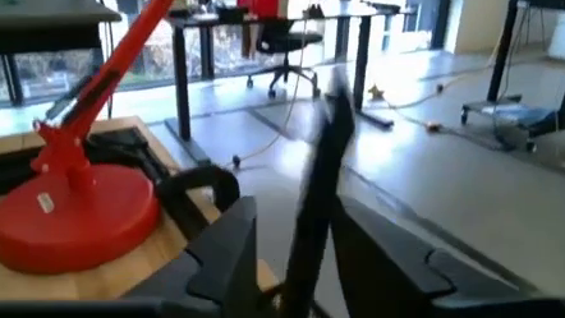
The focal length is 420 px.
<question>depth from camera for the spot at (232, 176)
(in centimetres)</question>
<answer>42.1 cm</answer>
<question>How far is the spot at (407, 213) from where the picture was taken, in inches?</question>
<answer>76.7 in</answer>
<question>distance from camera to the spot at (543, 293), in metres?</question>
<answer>1.524 m</answer>
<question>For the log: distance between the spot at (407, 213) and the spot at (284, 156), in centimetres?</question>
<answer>79.6 cm</answer>
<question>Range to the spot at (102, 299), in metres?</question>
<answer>0.302 m</answer>
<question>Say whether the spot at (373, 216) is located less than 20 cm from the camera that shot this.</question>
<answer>Yep</answer>
